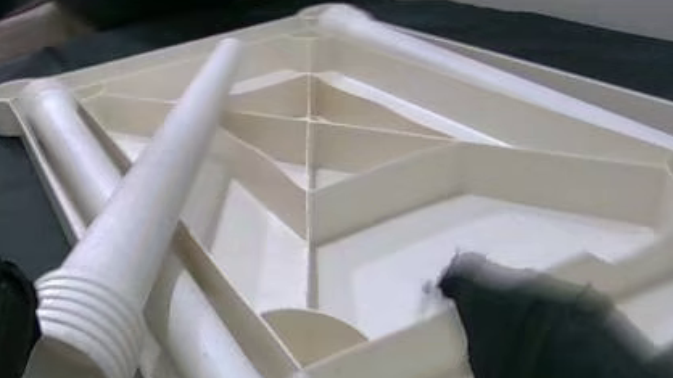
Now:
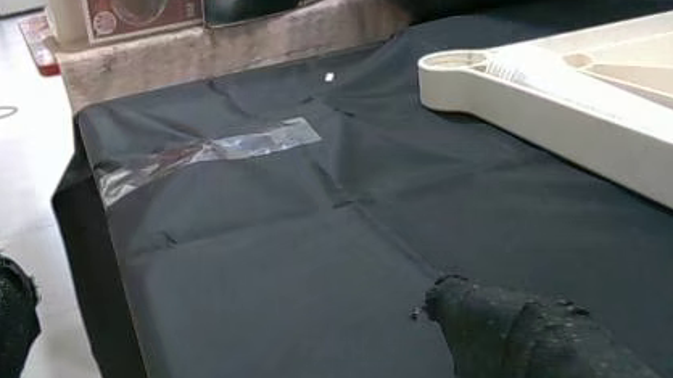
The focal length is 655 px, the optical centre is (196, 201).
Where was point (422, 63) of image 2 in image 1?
out of view
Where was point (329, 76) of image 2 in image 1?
out of view
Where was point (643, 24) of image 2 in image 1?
[179, 52]
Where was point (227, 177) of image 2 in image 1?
out of view
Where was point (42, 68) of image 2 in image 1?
out of view
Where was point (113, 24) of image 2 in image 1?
out of view
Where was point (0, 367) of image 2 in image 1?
on the gripper
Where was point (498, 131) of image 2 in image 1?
[25, 156]
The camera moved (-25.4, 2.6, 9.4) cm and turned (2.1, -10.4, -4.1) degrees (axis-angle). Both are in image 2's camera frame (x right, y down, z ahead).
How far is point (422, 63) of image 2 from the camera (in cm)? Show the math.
Match in image 1: out of view, so can't triangulate
Depth by eye ≈ 52.8 cm
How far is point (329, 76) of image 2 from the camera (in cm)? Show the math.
Match in image 1: out of view, so can't triangulate
Depth by eye ≈ 64.8 cm
